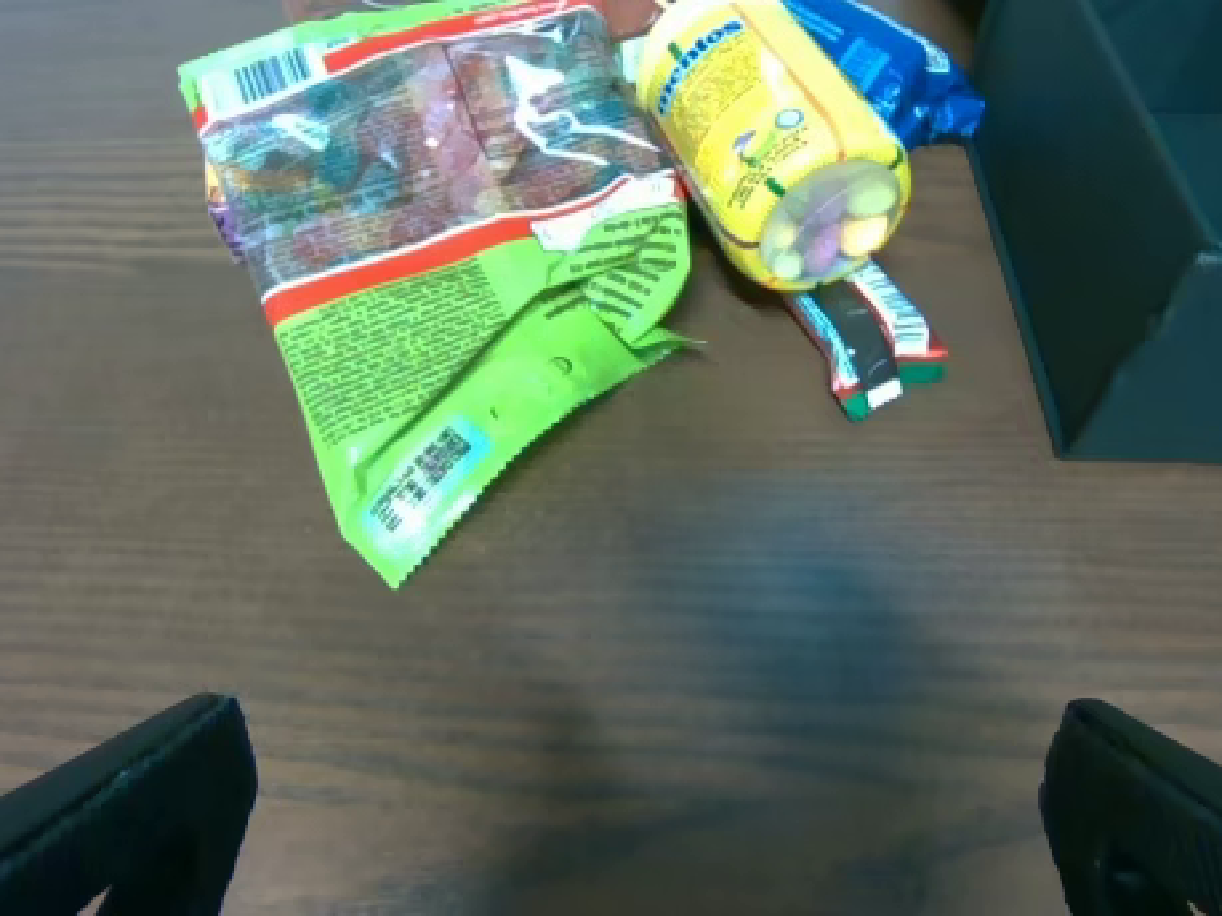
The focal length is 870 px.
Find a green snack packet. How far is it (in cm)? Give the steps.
Position in the image: (560, 358)
Endpoints: (342, 525), (592, 313)
Size in pixels = sqrt((592 - 342)^2 + (525 - 313)^2) = 328 px
Physical size: about 9.2 cm
Distance from the camera = focal length * physical size / size in pixels = 870 * 9.2 / 328 = 24.4 cm
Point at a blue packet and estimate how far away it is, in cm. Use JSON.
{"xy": [903, 73], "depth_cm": 30.7}
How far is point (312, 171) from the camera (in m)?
0.255
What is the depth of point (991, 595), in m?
0.226
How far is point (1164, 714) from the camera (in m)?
0.207
